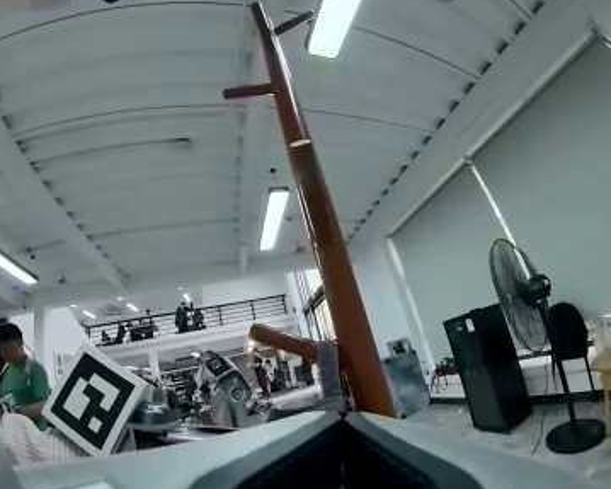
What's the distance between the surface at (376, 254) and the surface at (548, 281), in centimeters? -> 275.5
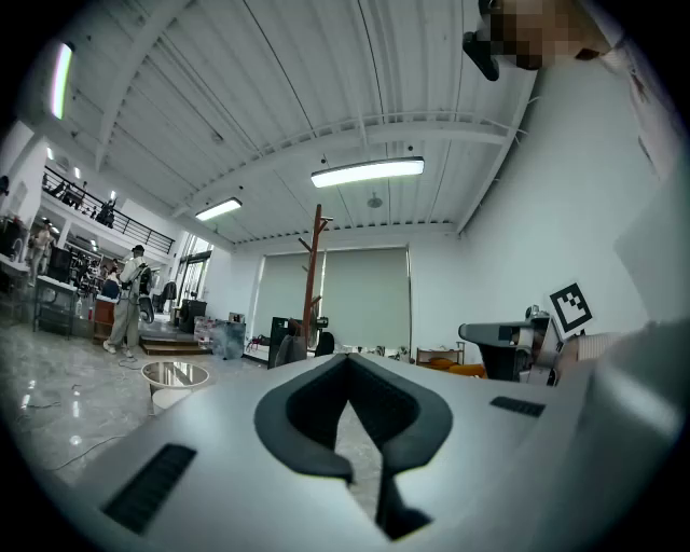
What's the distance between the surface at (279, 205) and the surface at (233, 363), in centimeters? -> 314.0
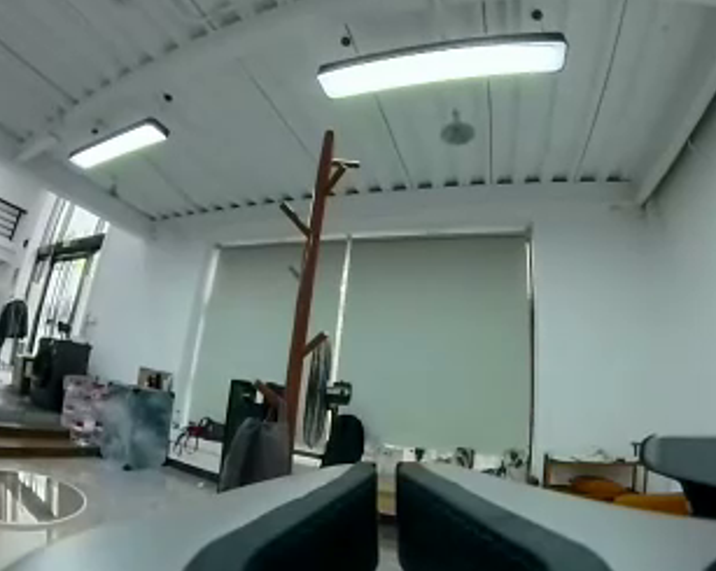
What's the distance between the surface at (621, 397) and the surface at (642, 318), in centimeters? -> 66.5
